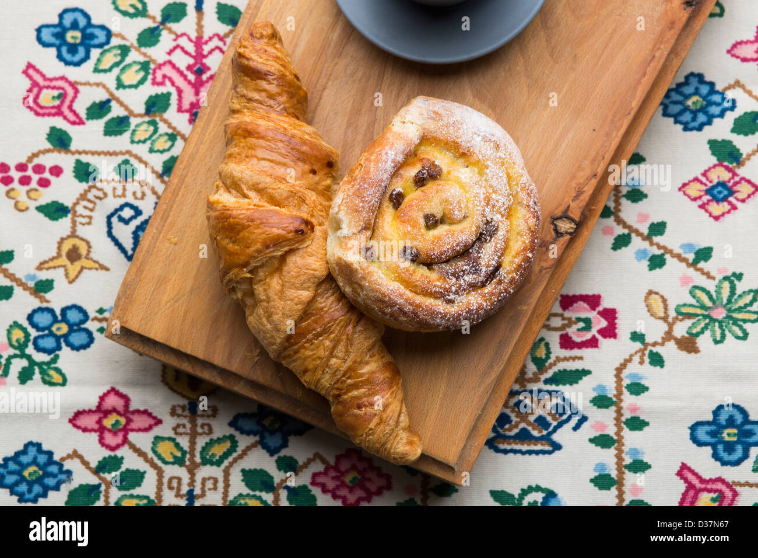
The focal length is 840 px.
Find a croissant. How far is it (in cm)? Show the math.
Pixel: (294, 252)
Edges: (242, 37), (367, 449)
Size in the image = sqrt((367 - 242)^2 + (449 - 37)^2) = 431 px
True size ≈ 19.0 cm
Depth = focal length * true size / size in the image = 840 * 19.0 / 431 = 37.0 cm
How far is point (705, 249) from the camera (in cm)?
44.5
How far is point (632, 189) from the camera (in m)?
0.44
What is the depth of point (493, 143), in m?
0.38
